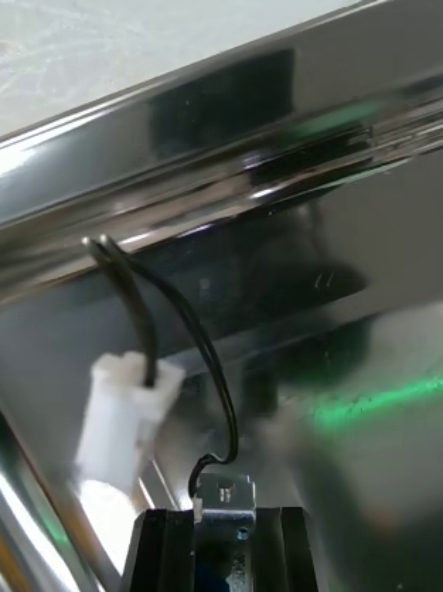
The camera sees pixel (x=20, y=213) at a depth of 0.081 m.
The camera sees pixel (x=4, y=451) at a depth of 0.129 m.
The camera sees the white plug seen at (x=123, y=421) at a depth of 0.128 m.
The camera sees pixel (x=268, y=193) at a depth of 0.109 m.
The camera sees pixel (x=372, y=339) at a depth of 0.120 m.
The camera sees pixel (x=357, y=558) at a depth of 0.142 m.
